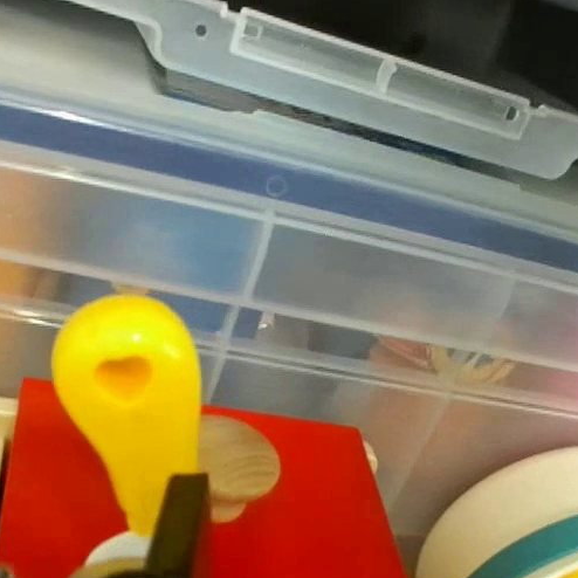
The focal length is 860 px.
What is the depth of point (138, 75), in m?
0.30
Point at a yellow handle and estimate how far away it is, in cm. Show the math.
Pixel: (125, 366)
Endpoints: (85, 437), (200, 376)
Span in the image = sqrt((200 - 85)^2 + (437 - 376)^2) = 130 px
Real span ≈ 2.5 cm
Distance = focal length * real span / span in the image = 860 * 2.5 / 130 = 16.5 cm
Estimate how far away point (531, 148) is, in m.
0.32
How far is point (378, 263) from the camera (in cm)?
27.5
